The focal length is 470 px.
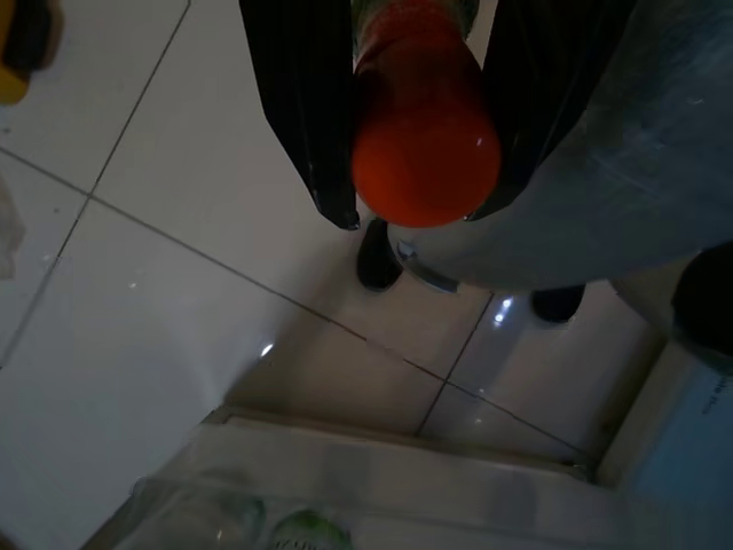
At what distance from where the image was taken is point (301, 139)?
0.073m

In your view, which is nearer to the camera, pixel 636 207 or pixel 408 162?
pixel 408 162

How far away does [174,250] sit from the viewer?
0.573m

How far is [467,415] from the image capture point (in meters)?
0.596

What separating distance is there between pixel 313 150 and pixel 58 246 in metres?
0.607

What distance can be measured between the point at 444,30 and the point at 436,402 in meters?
0.552

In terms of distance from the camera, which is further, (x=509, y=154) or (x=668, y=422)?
(x=668, y=422)

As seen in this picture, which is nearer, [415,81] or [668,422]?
[415,81]

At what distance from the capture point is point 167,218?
57.1cm

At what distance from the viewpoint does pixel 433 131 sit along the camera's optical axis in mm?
72

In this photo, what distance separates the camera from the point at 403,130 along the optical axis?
73 millimetres

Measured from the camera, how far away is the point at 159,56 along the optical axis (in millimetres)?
554

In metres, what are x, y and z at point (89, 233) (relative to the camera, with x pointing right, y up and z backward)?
(-0.337, 0.044, -0.563)

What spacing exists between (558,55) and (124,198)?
597 mm

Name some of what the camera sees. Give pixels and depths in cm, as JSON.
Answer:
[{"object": "orange-capped bottle", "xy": [426, 159], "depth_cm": 7.3}]

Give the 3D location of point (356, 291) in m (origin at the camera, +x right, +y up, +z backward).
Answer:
(-0.013, -0.028, -0.587)

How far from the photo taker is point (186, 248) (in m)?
0.574

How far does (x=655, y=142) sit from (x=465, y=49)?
42 mm
